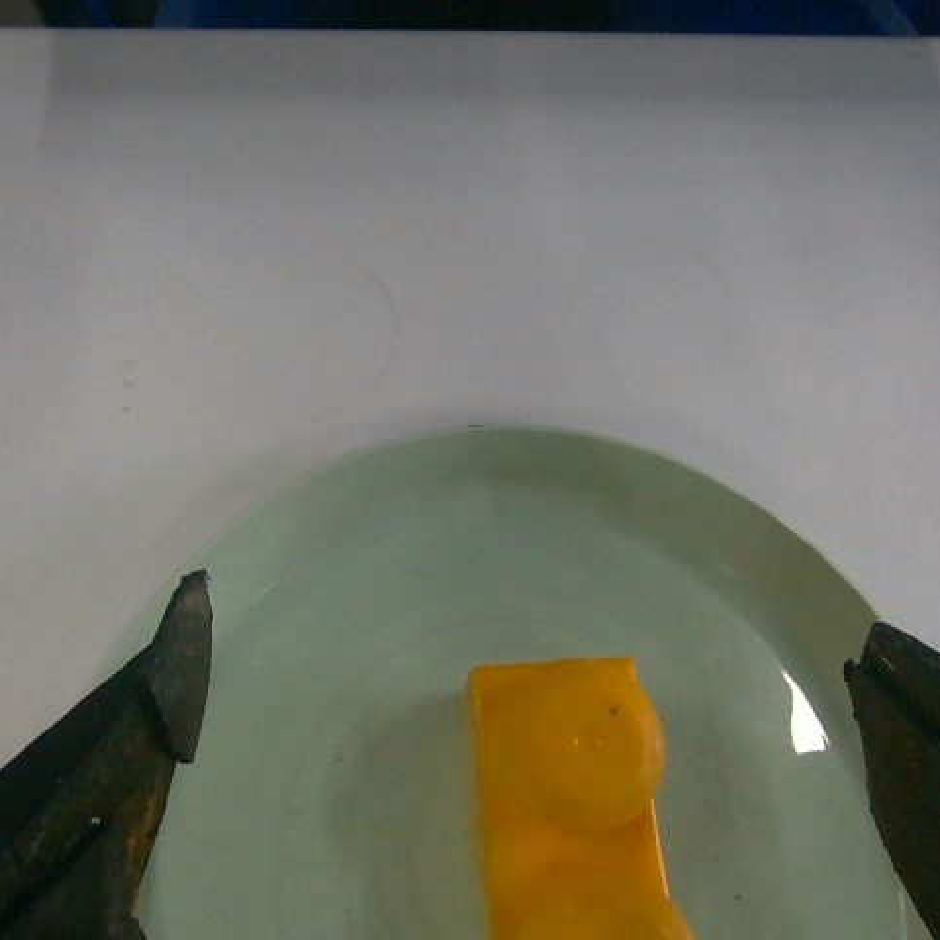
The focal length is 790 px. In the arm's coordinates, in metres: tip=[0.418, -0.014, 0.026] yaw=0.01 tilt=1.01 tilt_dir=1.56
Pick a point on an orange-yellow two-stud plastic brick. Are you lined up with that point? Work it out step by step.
Orange-yellow two-stud plastic brick: at (574, 803)
Going straight down, the gripper lands at: (509, 708)
Offset right in the picture ≈ 0.010 m
Offset up in the picture ≈ -0.014 m
Picture right, in the arm's axes = (cos(yaw), sin(yaw)) = (cos(0.01), sin(0.01)) = (1.000, 0.010)
Picture up, in the arm's axes = (-sin(yaw), cos(yaw)) = (-0.010, 1.000)
Move = offset right * picture right + offset up * picture up = 0.010 * (1.000, 0.010) + (-0.014) * (-0.010, 1.000) = (0.010, -0.014) m
Target = tip + move = (0.418, -0.014) + (0.010, -0.014) = (0.428, -0.028) m
Distance to move = sqrt(0.010^2 + (-0.014)^2) = 0.017 m
Lined up (within 0.02 m)? 0.017 < 0.02, so yes
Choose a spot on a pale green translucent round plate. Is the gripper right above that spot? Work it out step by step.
Pale green translucent round plate: at (400, 568)
Going straight down, the gripper lands at: (509, 708)
Offset right in the picture ≈ -0.021 m
Offset up in the picture ≈ 0.044 m
Picture right, in the arm's axes = (cos(yaw), sin(yaw)) = (cos(0.01), sin(0.01)) = (1.000, 0.010)
Picture up, in the arm's axes = (-sin(yaw), cos(yaw)) = (-0.010, 1.000)
Move = offset right * picture right + offset up * picture up = -0.021 * (1.000, 0.010) + 0.044 * (-0.010, 1.000) = (-0.021, 0.044) m
Target = tip + move = (0.418, -0.014) + (-0.021, 0.044) = (0.397, 0.030) m
Distance to move = sqrt((-0.021)^2 + 0.044^2) = 0.049 m
Lined up (within 0.02 m)? 0.049 >= 0.02, so no
